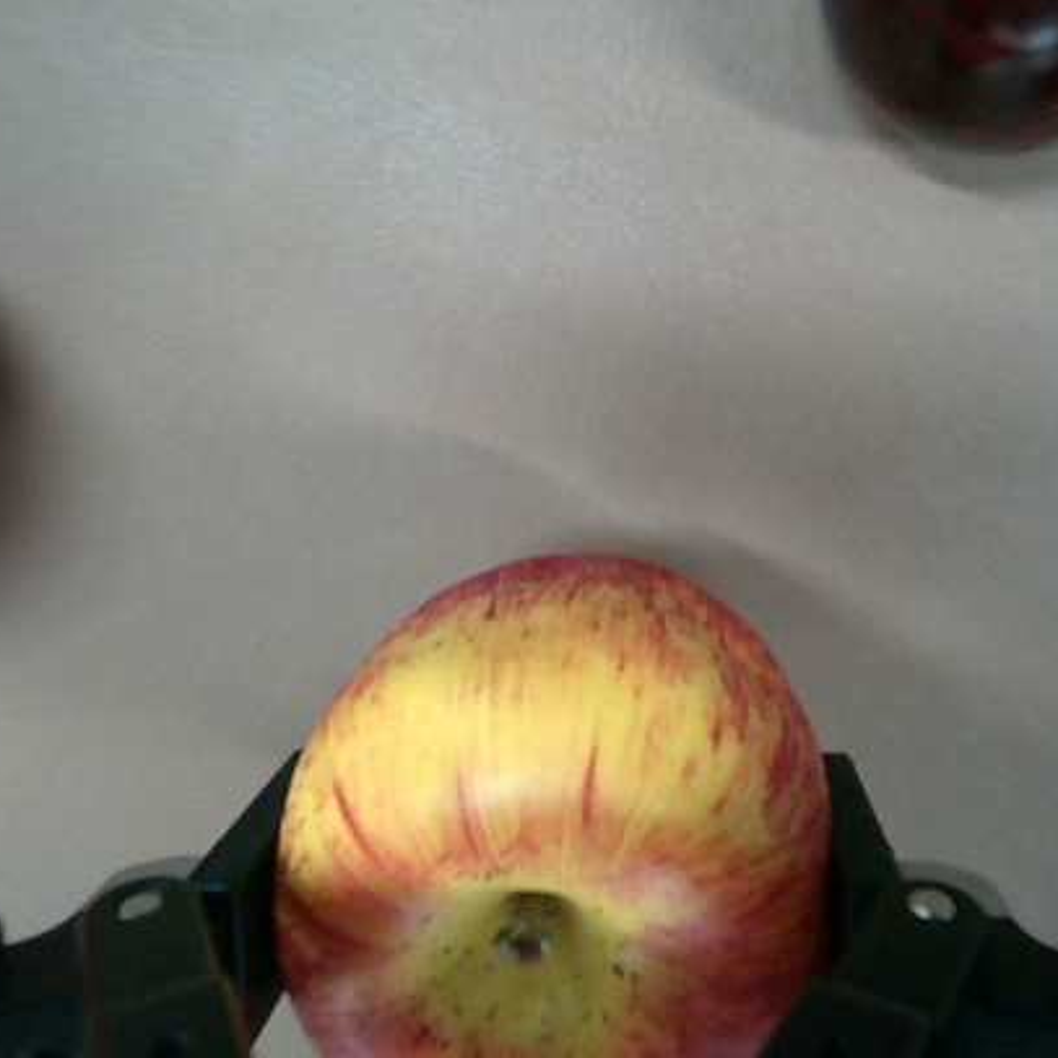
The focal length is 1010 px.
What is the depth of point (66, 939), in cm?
11.1
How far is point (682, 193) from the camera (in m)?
0.18
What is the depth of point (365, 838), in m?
0.11
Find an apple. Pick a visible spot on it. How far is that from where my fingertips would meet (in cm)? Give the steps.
Where the fingertips would meet: at (568, 826), depth ≈ 16.4 cm
Apple: at (557, 835), depth ≈ 10.7 cm
Forward = object depth - fingertip depth = 10.7 - 16.4 = -5.7 cm
Right of the fingertips ≈ 0.2 cm
Down from the fingertips ≈ -2.1 cm
Straight-line distance = √(forward² + right² + down²) = √((-5.7)² + 0.2² + (-2.1)²) = 6.1 cm
